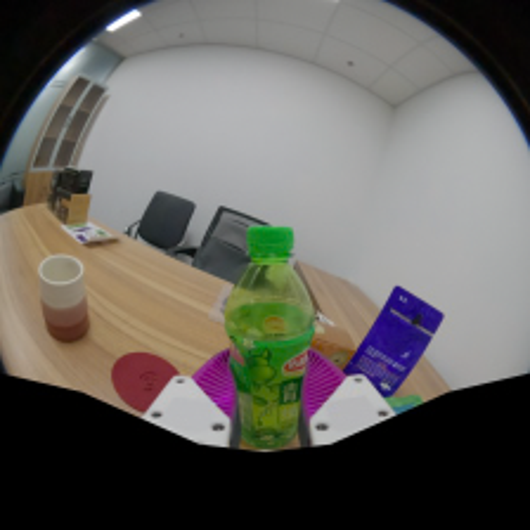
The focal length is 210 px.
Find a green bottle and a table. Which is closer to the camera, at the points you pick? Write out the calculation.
Green bottle: at (268, 332), depth ≈ 9.2 cm
Table: at (147, 304), depth ≈ 30.6 cm
Depths: 9.2 < 30.6
Answer: green bottle
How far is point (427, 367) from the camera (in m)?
0.446
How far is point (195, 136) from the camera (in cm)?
137.9
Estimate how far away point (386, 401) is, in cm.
23.7
